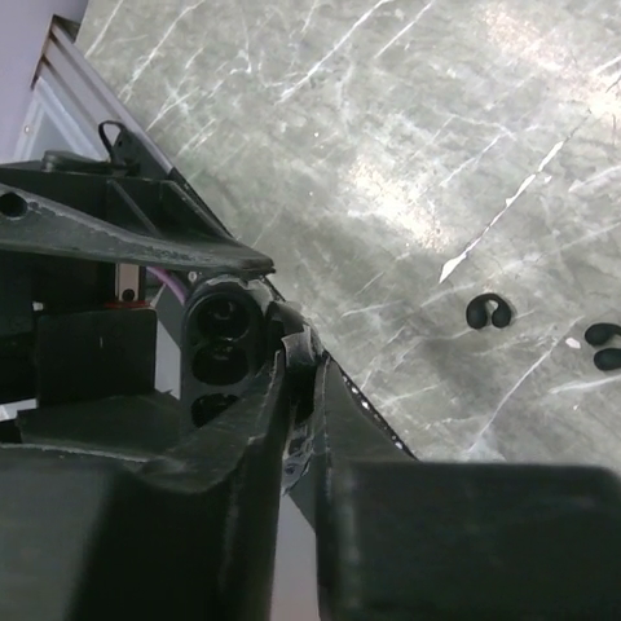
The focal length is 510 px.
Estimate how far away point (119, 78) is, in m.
0.528
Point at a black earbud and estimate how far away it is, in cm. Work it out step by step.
Location: (611, 359)
Edges: (604, 323), (619, 368)
Span in pixels = sqrt((619 - 604)**2 + (368 - 323)**2) = 47 px
True span ~ 2.5 cm
Distance = focal length * true span / span in pixels = 510 * 2.5 / 47 = 27.1 cm
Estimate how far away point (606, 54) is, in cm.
27.4
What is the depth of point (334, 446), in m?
0.083
